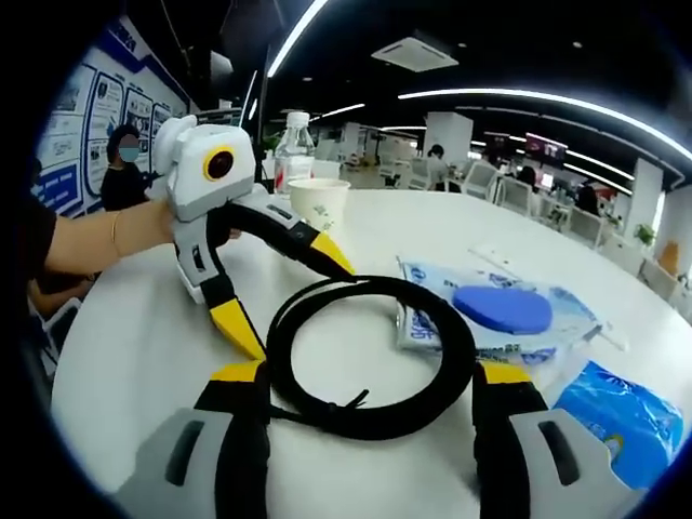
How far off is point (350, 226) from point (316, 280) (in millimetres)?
170

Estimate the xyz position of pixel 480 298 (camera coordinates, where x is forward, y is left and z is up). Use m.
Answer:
(0.185, -0.101, -0.031)

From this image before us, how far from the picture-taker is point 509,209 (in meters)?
2.113

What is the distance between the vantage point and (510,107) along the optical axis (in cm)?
304.6

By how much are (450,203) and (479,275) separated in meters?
0.494

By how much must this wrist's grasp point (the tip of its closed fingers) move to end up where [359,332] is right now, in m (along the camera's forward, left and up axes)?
(0.040, 0.017, 0.003)

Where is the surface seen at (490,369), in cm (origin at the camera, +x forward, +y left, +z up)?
(8.5, -5.6, -4.8)

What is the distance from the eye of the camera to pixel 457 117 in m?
3.674

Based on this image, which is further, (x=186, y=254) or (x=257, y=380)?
(x=186, y=254)

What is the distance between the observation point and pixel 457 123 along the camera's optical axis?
3.729 m

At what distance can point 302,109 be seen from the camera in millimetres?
4457

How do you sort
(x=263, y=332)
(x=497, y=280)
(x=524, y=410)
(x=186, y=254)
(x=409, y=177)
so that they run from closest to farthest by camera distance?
(x=524, y=410) → (x=186, y=254) → (x=263, y=332) → (x=497, y=280) → (x=409, y=177)

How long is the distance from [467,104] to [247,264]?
212.49 inches

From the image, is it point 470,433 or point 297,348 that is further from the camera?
point 297,348

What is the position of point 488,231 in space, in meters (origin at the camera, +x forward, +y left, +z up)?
(0.447, -0.264, 0.070)

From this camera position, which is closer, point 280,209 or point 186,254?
point 186,254

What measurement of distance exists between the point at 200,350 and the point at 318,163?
6.508 ft

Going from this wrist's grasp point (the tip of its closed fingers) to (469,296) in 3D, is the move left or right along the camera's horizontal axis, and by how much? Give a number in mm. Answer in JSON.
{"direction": "right", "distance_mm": 80}

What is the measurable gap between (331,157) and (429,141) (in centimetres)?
285.0

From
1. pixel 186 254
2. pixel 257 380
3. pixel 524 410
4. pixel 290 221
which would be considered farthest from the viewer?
pixel 290 221

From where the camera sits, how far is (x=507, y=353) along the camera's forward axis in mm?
134

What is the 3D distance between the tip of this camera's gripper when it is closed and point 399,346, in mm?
27

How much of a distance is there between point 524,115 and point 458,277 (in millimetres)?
5318

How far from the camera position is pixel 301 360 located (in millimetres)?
138

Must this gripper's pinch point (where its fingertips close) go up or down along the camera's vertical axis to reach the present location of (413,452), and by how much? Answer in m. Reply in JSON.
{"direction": "down", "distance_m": 0.043}

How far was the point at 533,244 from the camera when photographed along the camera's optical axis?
423 mm

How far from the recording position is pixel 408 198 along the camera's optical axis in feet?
2.093
